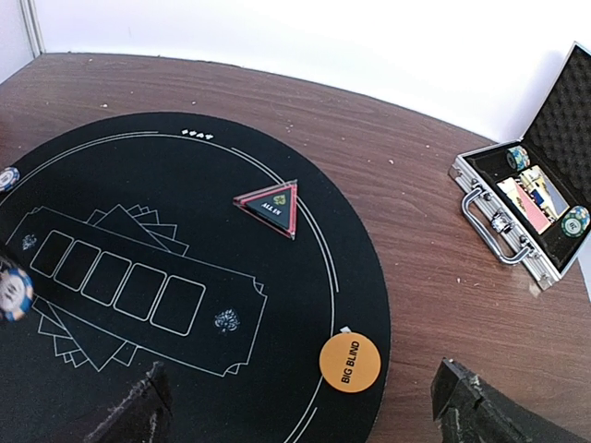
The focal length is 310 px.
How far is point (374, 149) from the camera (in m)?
0.396
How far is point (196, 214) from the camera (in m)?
0.286
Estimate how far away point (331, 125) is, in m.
0.413
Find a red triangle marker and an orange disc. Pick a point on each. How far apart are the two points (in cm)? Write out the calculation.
Red triangle marker: at (271, 205), depth ≈ 29.9 cm
Orange disc: at (349, 357), depth ≈ 22.1 cm
Difference in the image plane ≈ 13.5 cm
Depth difference = 29.9 - 22.1 = 7.8 cm
Distance = sqrt(difference in the image plane^2 + depth difference^2) = sqrt(13.5^2 + 7.8^2) = 15.6 cm
